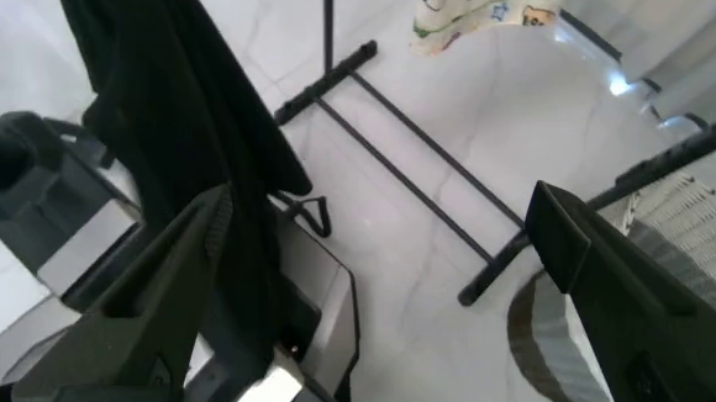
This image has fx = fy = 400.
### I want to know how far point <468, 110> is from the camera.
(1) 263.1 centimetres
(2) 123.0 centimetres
(2) 123.0 centimetres

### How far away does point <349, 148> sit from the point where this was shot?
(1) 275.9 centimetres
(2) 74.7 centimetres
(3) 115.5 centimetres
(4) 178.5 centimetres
(3) 115.5 centimetres

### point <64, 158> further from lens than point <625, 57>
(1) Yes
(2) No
(2) No

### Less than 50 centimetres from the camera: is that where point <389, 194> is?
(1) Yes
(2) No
(2) No

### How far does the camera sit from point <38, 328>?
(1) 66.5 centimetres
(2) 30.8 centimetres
(1) 66.5 centimetres

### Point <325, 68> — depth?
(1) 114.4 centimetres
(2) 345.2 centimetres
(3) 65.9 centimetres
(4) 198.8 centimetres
(1) 114.4 centimetres

